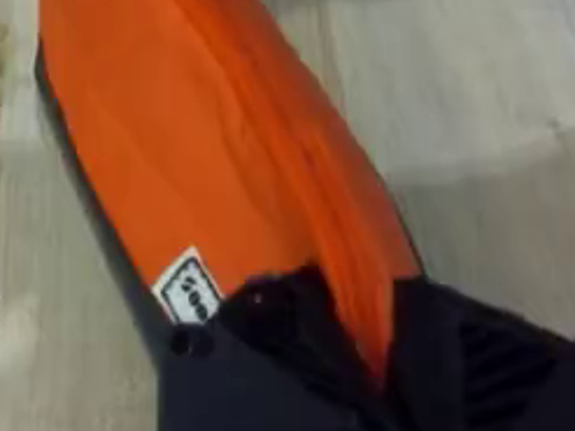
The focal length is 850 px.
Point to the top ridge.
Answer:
(199, 103)

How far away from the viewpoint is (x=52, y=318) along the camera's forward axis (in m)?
0.278

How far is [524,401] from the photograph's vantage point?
127 mm

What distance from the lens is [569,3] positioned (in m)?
0.371

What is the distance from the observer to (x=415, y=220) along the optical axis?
307 millimetres

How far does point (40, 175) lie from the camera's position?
31.2cm

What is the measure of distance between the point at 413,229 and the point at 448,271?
0.063 ft

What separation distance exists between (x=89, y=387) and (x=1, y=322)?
0.132 feet

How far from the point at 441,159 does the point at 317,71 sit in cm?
6.2

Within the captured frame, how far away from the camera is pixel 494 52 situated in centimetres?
35.5

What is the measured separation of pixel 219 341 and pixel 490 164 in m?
0.206

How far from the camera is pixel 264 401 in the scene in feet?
0.406

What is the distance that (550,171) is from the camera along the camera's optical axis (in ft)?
1.057

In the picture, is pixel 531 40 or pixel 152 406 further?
pixel 531 40

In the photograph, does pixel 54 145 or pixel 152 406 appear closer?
pixel 152 406

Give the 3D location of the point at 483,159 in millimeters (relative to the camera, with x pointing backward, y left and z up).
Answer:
(-324, -69, 20)

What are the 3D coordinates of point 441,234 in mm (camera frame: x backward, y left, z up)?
(-304, -51, -7)
